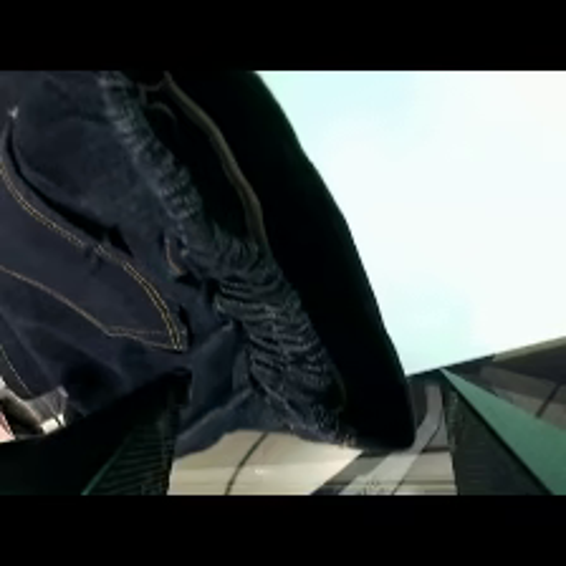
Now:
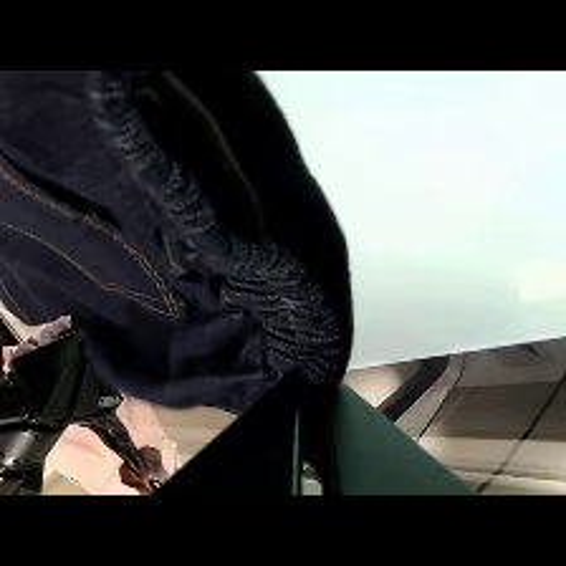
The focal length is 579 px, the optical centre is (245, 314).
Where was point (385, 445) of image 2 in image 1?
on the gripper
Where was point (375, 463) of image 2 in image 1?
on the gripper
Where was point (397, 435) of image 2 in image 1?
on the gripper
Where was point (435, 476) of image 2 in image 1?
on the gripper
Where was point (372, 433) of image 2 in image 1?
on the gripper
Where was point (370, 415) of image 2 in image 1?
on the gripper
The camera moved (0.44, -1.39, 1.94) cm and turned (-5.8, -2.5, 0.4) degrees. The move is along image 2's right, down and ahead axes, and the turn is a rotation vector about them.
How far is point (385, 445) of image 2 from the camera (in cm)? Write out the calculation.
Same point in image 1: it moves with the camera, so can't triangulate
Depth by eye ≈ 11.5 cm
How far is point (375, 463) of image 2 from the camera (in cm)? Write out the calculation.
Same point in image 1: it moves with the camera, so can't triangulate
Depth by eye ≈ 10.8 cm
